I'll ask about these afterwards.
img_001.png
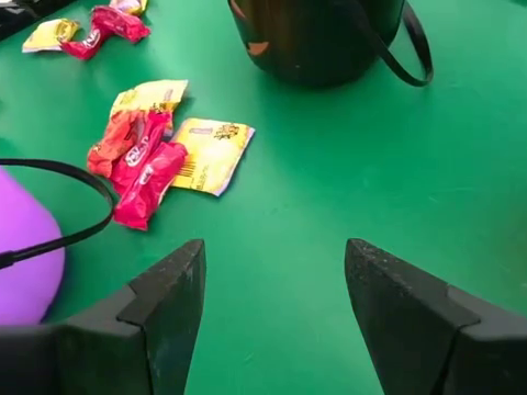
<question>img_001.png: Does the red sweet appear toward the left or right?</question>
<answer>left</answer>
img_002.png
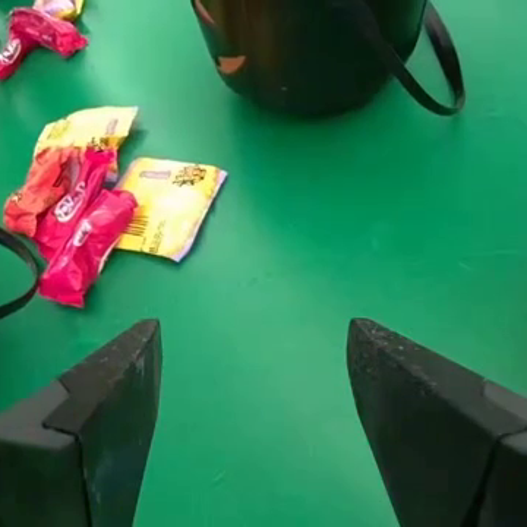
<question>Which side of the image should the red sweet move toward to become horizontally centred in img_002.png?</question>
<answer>right</answer>
